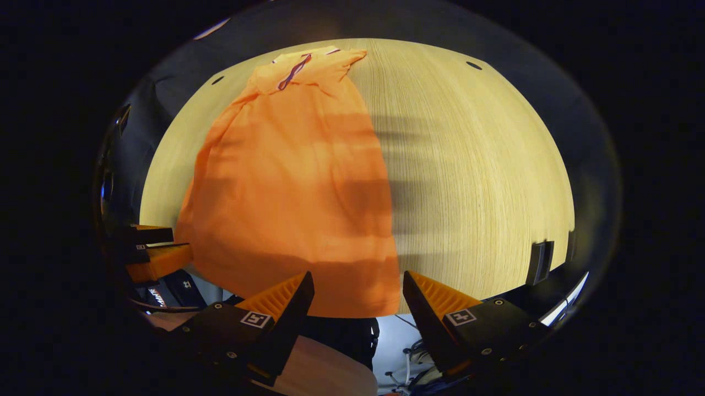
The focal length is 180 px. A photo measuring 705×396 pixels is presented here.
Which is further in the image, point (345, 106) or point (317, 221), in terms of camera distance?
point (345, 106)

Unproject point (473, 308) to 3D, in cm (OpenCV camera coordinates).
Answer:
(6.9, 6.9, 6.5)

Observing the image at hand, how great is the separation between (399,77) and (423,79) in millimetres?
45

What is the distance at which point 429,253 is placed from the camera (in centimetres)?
15.8

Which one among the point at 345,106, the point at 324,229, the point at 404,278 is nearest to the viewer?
the point at 404,278

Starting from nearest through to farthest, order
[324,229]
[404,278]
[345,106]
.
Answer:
[404,278]
[324,229]
[345,106]

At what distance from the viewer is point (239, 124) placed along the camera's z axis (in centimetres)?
19.4

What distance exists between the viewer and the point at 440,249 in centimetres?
15.8

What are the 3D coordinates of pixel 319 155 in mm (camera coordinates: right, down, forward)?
(-36, -57, 182)

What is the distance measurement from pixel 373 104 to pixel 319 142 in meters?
0.103

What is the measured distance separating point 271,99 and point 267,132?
81 millimetres

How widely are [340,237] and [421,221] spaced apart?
0.082m

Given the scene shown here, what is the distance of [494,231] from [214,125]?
1.391 ft

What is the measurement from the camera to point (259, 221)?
16.8cm

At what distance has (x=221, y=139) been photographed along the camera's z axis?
18.8 centimetres

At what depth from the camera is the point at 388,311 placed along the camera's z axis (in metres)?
0.149

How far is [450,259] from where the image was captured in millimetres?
155

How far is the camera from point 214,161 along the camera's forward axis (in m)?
0.180

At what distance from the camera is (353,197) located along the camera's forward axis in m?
0.172

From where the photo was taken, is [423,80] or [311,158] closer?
[311,158]

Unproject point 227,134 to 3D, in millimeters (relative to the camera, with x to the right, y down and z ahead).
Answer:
(-185, -113, 190)

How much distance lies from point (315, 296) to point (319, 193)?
120mm

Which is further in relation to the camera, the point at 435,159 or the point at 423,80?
the point at 423,80
